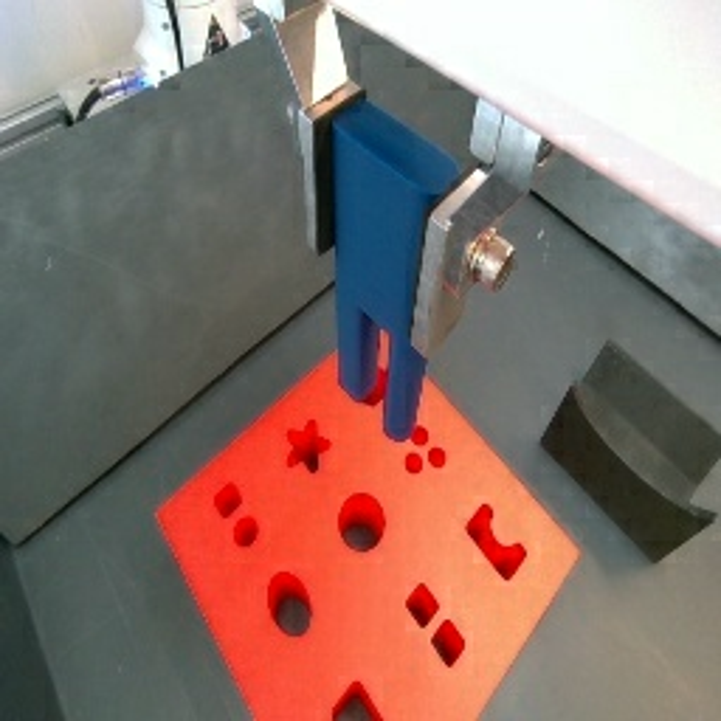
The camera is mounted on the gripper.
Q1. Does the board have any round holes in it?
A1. Yes, it does.

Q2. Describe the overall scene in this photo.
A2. A robot gripper holds a blue two-pronged piece above a red board with variously shaped holes cut into it. The board lies on a dark grey surface with a grey panel standing behind it. A dark block with a curved face sits off to the right.

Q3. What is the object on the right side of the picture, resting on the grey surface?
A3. It is a dark block with a curved, scooped-out face.

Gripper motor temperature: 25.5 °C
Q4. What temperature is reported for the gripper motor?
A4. The gripper motor temperature is 25.5 °C.

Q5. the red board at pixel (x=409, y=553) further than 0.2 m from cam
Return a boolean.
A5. true

